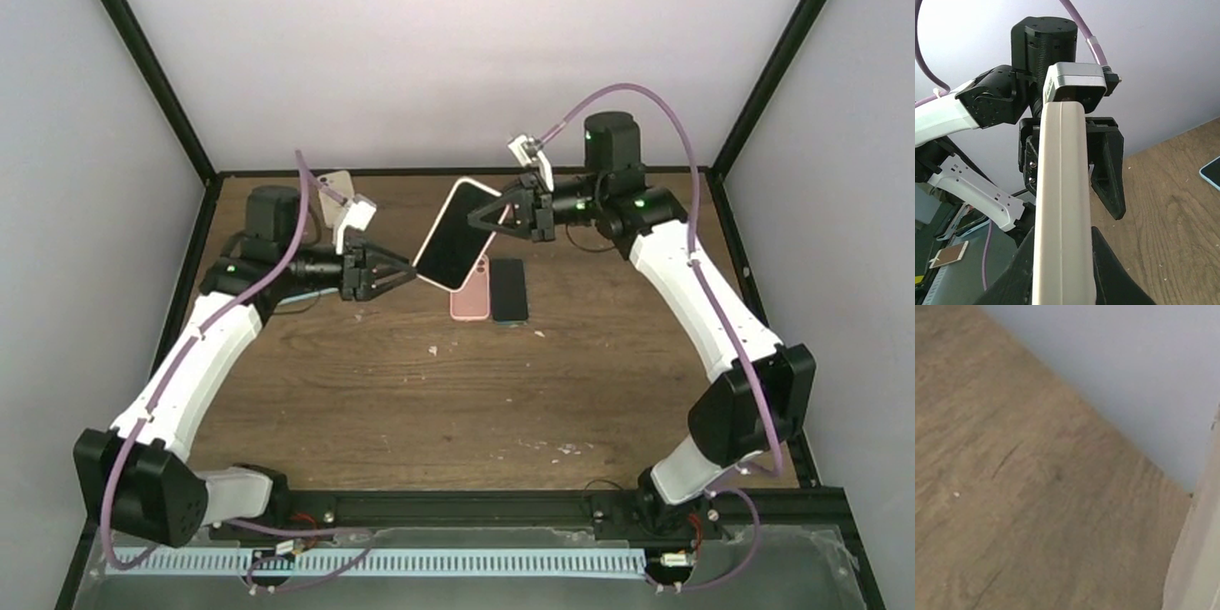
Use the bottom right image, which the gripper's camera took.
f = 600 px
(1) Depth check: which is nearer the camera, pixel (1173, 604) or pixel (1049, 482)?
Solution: Pixel (1173, 604)
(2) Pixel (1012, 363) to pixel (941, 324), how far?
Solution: 9.4 cm
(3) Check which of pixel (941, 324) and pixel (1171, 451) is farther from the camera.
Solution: Pixel (1171, 451)
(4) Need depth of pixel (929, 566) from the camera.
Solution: 47.2 cm
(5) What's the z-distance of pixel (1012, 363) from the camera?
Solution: 72.8 cm
